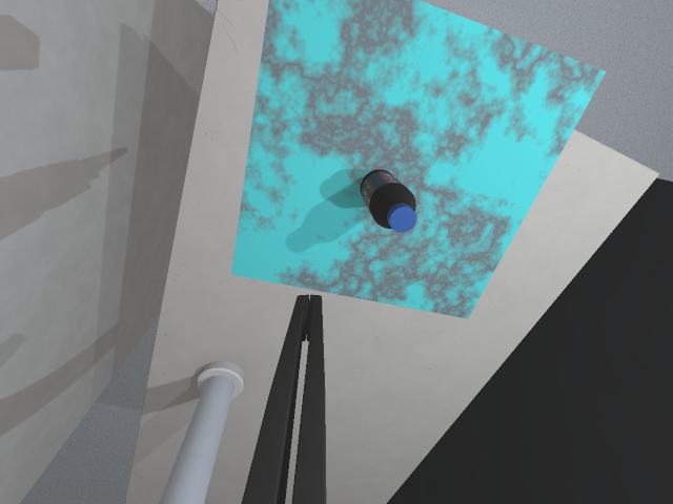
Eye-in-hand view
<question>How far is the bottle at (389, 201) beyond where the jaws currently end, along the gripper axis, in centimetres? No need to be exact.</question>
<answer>20 cm</answer>
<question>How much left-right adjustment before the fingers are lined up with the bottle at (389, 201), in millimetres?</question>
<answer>right 76 mm</answer>
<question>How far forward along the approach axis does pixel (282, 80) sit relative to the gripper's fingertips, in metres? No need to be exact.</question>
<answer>0.32 m</answer>
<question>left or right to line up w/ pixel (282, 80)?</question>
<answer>left</answer>
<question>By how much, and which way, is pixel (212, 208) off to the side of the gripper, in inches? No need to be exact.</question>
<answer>left 7 in</answer>
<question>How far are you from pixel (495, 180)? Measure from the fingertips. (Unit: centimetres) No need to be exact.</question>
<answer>42 cm</answer>
